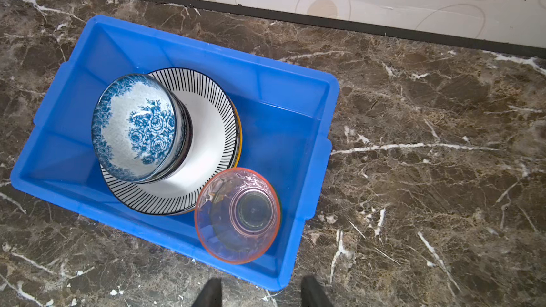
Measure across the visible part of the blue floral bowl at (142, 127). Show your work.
Physical size ≈ 12.3 cm
Endpoints: (100, 98), (179, 165)
Apparent size = √((179 − 100)² + (165 − 98)²) = 104 px
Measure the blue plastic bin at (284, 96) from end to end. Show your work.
Physical size ≈ 37.5 cm
Endpoints: (52, 83), (320, 190)
Apparent size = √((320 − 52)² + (190 − 83)²) = 289 px
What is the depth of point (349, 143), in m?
0.348
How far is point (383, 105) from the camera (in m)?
0.356
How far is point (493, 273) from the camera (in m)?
0.298
